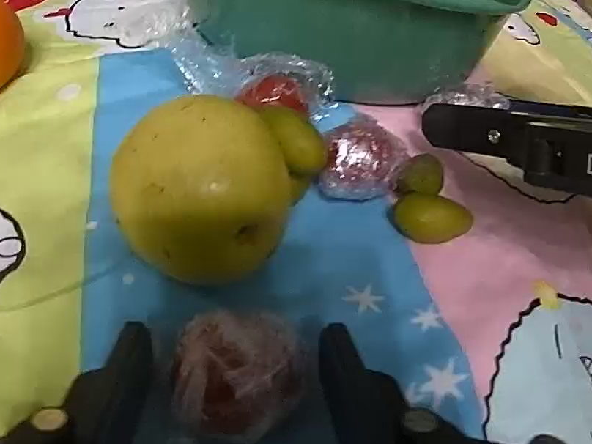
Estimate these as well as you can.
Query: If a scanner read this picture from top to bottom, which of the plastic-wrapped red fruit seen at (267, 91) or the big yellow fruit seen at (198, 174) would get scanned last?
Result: The big yellow fruit
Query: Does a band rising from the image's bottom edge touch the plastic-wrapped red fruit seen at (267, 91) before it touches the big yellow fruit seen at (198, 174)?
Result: No
